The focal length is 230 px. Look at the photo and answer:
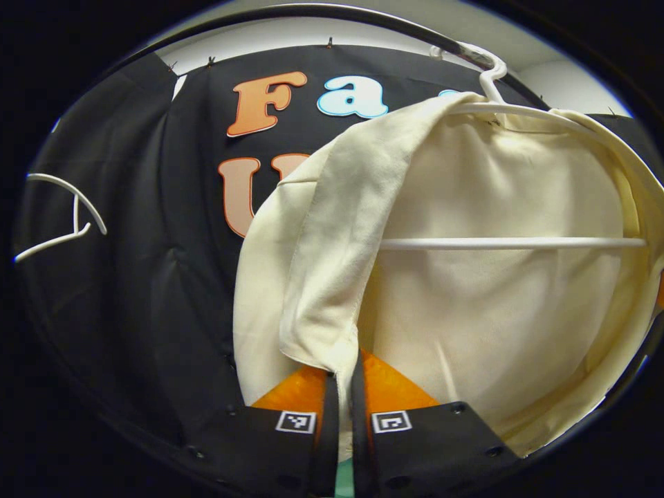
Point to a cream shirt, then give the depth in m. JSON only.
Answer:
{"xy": [498, 304], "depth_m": 0.118}

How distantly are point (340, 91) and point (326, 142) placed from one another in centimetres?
24.5

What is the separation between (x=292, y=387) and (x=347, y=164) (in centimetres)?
13.6

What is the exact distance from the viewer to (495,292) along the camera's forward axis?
119mm

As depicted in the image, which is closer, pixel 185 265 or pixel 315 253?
pixel 315 253

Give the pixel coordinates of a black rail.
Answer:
(290, 11)

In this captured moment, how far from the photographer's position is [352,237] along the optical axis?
0.10m

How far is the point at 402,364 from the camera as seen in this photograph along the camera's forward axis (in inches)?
5.20

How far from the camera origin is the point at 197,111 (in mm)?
580

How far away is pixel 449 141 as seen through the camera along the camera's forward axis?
0.359 feet

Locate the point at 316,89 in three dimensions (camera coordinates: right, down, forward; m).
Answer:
(-0.065, -0.629, 0.576)

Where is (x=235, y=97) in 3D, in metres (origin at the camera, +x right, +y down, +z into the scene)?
(-0.367, -0.632, 0.571)

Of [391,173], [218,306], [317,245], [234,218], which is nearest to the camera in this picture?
[391,173]

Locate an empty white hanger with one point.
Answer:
[65,224]

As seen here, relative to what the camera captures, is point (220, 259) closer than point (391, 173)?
No

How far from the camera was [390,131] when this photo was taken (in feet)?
0.32

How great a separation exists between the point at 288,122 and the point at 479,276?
2.379 feet

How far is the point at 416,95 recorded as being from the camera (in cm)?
56.6

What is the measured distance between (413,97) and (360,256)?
82.2cm

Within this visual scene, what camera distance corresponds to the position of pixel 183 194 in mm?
659
